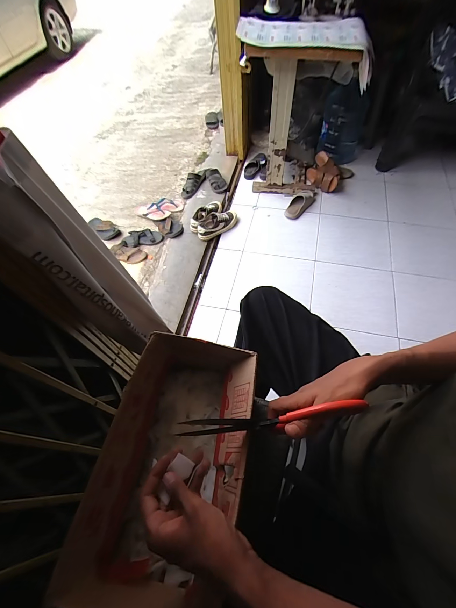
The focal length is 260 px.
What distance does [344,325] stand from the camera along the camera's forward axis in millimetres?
1169

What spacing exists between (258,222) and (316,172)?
502 millimetres

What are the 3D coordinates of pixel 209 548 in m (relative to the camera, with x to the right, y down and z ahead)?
(-0.016, 0.212, 0.212)

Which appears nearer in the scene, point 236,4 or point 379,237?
point 236,4

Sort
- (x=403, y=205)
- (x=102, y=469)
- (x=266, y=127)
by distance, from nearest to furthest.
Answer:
(x=102, y=469) < (x=403, y=205) < (x=266, y=127)

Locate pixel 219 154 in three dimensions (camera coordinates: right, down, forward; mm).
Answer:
(-52, -1049, 1974)

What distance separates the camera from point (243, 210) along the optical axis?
1.64 m

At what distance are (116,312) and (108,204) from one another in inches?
66.33

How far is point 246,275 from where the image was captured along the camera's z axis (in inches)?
54.25

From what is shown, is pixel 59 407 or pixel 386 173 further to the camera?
pixel 386 173

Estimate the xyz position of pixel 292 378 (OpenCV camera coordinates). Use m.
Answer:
(0.137, 0.159, 0.535)

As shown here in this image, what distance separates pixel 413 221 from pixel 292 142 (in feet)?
2.90

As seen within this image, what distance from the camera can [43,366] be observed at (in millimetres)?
502

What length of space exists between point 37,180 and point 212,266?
1101 mm

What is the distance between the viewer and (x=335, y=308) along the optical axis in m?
1.23

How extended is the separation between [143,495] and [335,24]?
1.65 meters

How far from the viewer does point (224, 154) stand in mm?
1960

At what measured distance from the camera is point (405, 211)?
1.55m

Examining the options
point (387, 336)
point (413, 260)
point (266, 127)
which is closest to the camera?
point (387, 336)

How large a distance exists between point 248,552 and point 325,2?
1.76 m

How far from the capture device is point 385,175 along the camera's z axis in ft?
5.66

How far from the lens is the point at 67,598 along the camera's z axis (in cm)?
25.1

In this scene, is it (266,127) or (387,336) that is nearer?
(387,336)
